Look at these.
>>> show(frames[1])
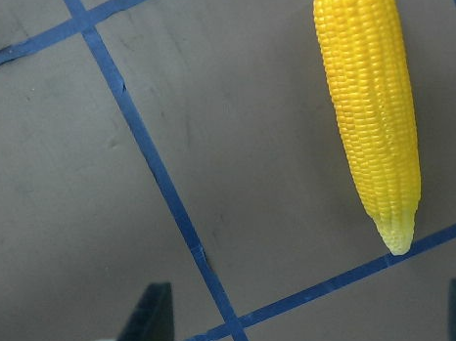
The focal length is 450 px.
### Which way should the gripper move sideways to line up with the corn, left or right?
right

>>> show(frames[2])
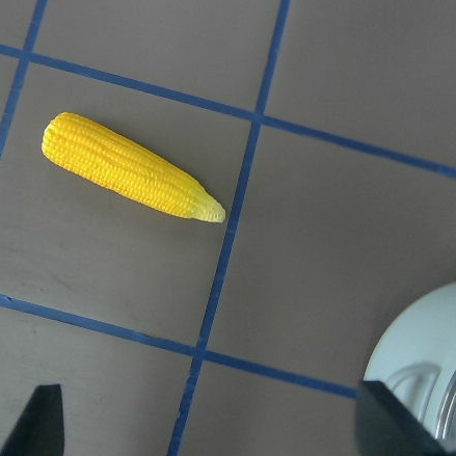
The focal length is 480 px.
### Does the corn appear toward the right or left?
left

